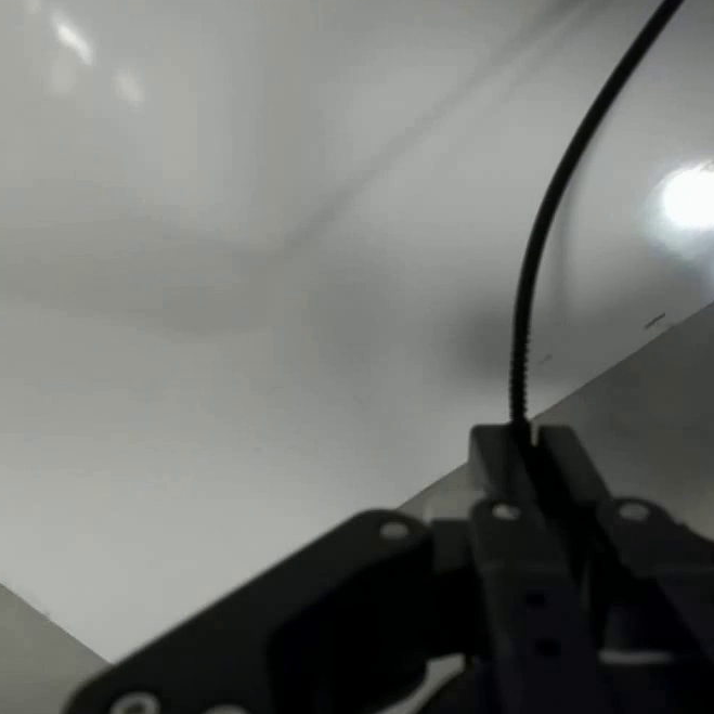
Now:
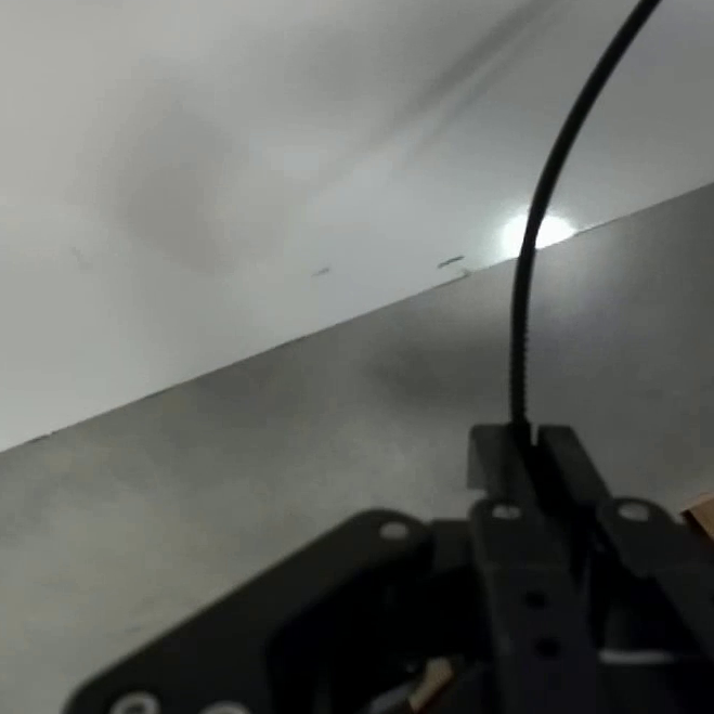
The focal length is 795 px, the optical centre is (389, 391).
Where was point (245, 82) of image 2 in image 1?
[461, 236]
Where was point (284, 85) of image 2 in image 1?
[491, 228]
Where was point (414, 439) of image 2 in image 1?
[649, 474]
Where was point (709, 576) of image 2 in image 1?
on the gripper
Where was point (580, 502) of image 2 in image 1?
on the gripper
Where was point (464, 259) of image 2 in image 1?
[665, 316]
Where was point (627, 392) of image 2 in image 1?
out of view
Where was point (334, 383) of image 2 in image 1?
hidden
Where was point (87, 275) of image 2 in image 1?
[367, 410]
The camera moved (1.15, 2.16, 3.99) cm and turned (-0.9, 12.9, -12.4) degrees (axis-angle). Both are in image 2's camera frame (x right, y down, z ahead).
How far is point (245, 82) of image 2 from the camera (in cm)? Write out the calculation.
Match in image 1: (461, 236)
Lens distortion: small
Without the rotation = (461, 236) rotated by (0.9, -12.9, 12.4) degrees = (316, 223)
Disparity in y = 223 − 82 = 141 px
Pixels from centre = 223 − 391 = -168 px
Depth = (focal length × move down − pixels from centre × move ahead) ÷ disparity = (795 × 2.16 − (-168) × 3.99) ÷ 141 = (1717.2 − (-670.32)) ÷ 141 = 2387.52 ÷ 141 = 16.9 cm
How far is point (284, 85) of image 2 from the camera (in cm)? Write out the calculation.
Match in image 1: (491, 228)
Lens distortion: small
Without the rotation = (491, 228) rotated by (0.9, -12.9, 12.4) degrees = (347, 223)
Disparity in y = 223 − 85 = 138 px
Pixels from centre = 223 − 391 = -168 px
Depth = (focal length × move down − pixels from centre × move ahead) ÷ disparity = (795 × 2.16 − (-168) × 3.99) ÷ 138 = (1717.2 − (-670.32)) ÷ 138 = 2387.52 ÷ 138 = 17.3 cm
